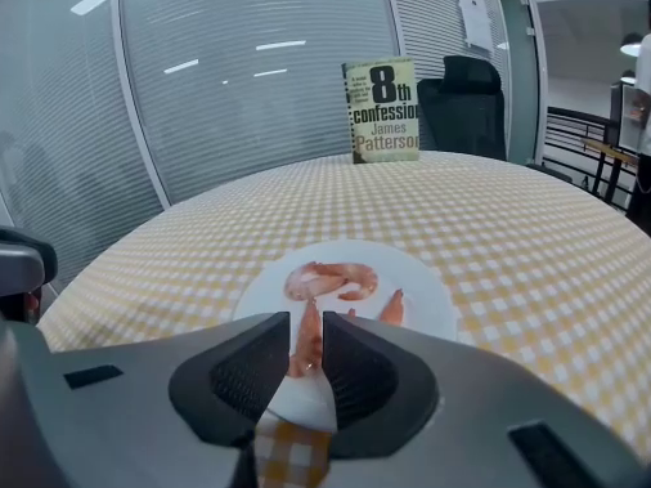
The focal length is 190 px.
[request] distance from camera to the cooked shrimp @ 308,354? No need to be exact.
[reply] Roughly 103 mm
